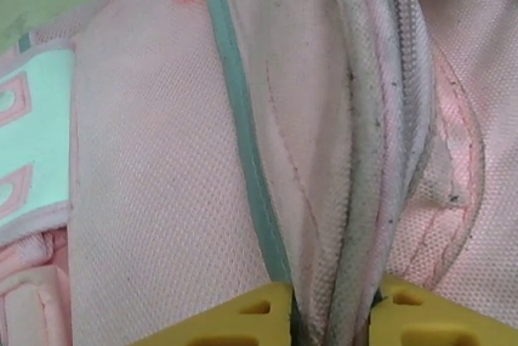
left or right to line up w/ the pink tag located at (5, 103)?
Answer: left
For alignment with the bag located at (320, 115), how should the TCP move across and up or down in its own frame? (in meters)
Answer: 0.001 meters left / 0.036 meters up
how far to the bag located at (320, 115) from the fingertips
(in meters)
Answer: roughly 0.037 meters
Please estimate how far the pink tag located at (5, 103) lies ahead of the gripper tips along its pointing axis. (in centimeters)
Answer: roughly 14.1 centimeters
